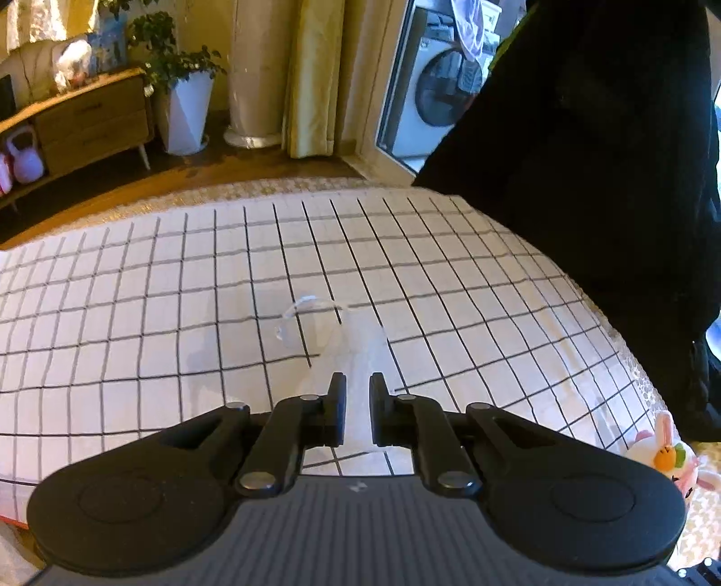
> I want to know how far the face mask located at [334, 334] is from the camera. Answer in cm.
30.3
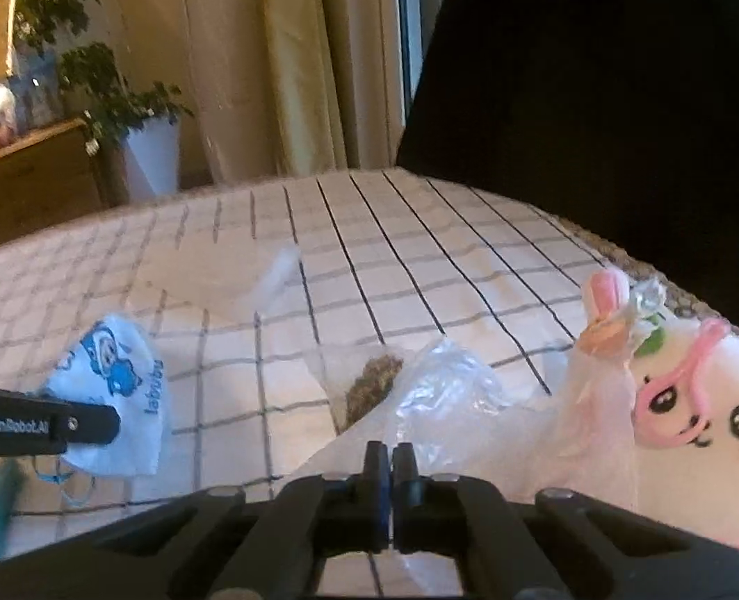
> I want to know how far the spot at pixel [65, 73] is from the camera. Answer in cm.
142.0
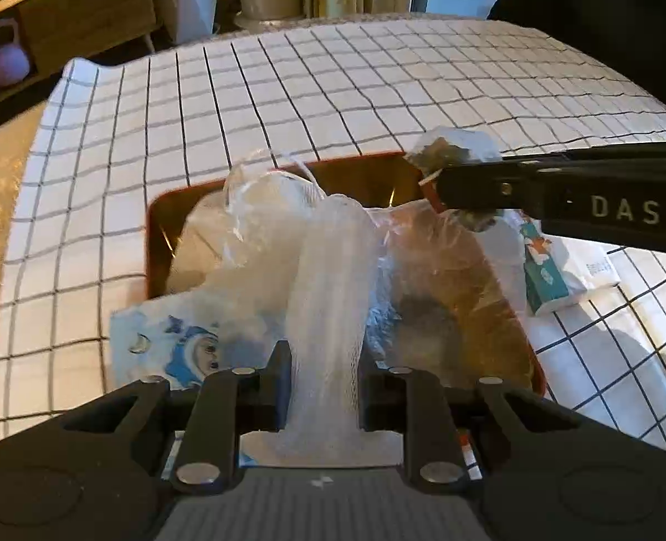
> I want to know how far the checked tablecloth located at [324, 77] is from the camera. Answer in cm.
42.9
